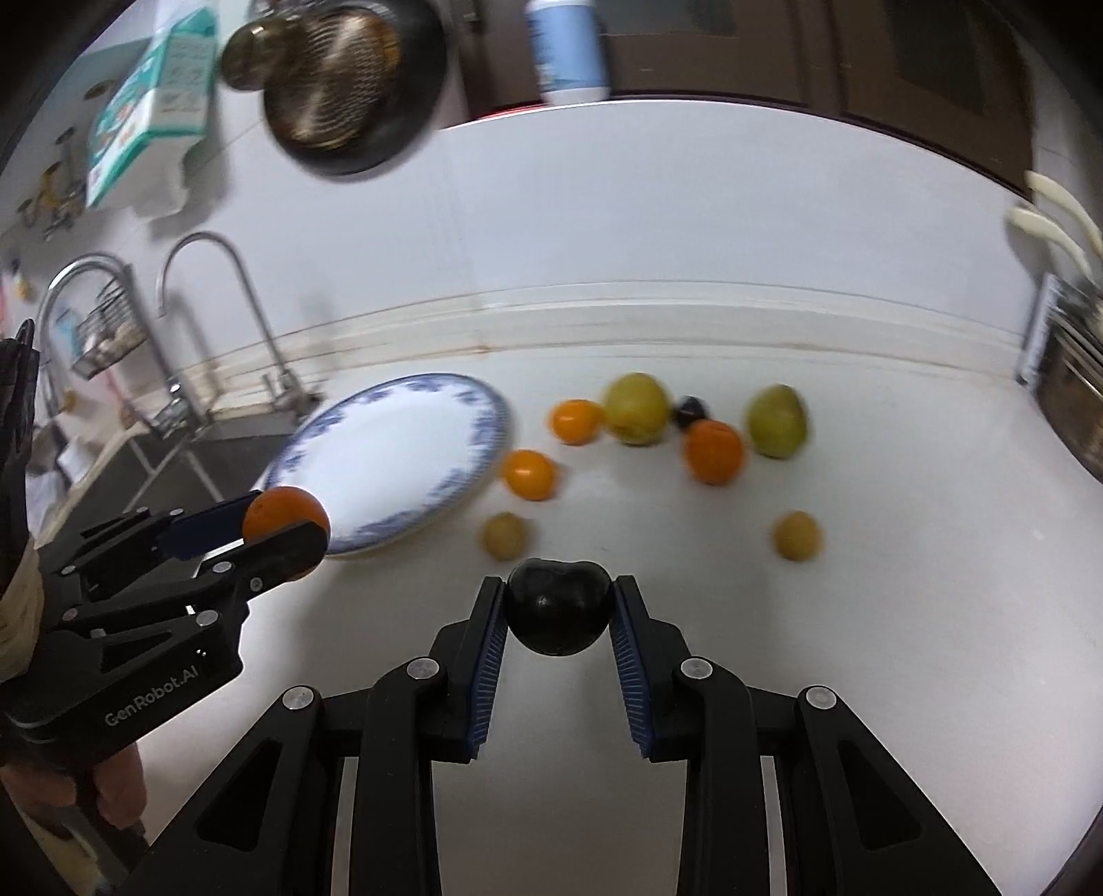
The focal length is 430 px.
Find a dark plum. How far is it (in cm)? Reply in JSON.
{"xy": [556, 606], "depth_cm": 10.6}
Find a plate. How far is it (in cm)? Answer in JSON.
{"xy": [393, 455], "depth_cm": 32.2}
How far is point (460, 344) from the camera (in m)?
0.444
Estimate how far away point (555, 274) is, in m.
0.389
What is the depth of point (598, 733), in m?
0.159
